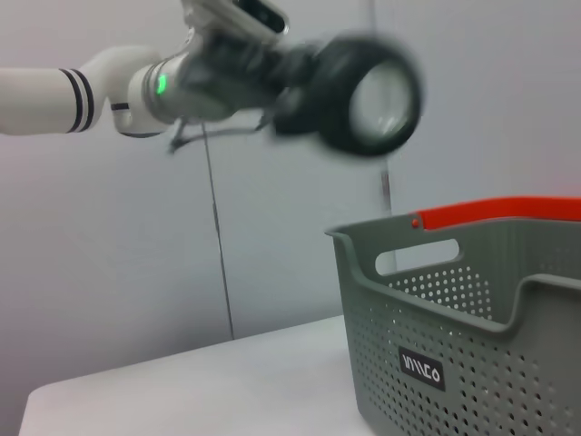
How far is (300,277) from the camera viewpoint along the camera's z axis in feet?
3.046

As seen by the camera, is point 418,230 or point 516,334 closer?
point 516,334

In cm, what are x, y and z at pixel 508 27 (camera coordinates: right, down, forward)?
(25.3, -22.8, 66.0)

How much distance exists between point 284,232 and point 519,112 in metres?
0.406

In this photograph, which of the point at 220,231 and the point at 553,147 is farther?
the point at 220,231

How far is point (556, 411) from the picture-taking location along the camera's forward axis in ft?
1.024

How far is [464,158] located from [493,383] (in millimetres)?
464

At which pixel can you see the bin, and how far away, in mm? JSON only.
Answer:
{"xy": [472, 354], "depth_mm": 368}

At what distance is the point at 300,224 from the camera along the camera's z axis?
0.915 metres

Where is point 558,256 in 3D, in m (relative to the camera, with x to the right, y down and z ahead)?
(0.280, 0.039, 0.591)

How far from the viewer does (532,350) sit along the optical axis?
1.045ft

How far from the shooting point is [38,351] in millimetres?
830

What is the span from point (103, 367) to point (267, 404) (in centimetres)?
34.9

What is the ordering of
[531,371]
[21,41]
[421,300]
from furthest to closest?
[21,41] → [421,300] → [531,371]

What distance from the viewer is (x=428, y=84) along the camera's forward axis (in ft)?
2.631

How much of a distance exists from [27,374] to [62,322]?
92 mm

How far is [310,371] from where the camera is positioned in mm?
707

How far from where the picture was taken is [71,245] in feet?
2.695
